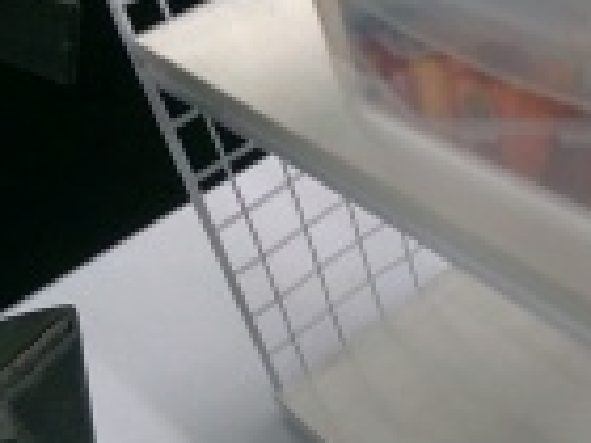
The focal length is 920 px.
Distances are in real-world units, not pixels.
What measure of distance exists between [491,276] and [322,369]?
25.2 centimetres

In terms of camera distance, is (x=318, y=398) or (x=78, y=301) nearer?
(x=318, y=398)

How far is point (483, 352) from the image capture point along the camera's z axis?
1.405 feet

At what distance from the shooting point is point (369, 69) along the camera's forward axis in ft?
0.79

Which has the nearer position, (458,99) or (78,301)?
(458,99)

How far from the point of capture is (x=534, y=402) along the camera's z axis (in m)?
0.40

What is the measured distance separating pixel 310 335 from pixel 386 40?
288mm

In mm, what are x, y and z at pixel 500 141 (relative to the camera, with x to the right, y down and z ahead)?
(47, -18, 207)

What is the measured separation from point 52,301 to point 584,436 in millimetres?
348

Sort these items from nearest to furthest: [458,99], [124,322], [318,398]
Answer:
[458,99] < [318,398] < [124,322]

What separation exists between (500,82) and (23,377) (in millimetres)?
138

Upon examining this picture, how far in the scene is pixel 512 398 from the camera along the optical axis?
1.316 ft

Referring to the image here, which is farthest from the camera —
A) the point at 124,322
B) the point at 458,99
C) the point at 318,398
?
the point at 124,322

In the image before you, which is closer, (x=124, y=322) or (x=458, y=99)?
(x=458, y=99)

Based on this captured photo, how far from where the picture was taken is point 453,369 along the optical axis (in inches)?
16.79

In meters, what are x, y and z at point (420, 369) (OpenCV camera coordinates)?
(0.061, 0.071, 0.433)

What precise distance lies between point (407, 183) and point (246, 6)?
14.2cm

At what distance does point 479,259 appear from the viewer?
21.1 centimetres

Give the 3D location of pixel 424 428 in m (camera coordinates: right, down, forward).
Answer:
(0.058, 0.093, 0.403)

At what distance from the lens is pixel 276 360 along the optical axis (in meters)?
0.49

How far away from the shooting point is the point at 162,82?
342 millimetres

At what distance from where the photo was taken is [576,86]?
0.17 m

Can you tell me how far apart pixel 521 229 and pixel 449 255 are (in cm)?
2.3
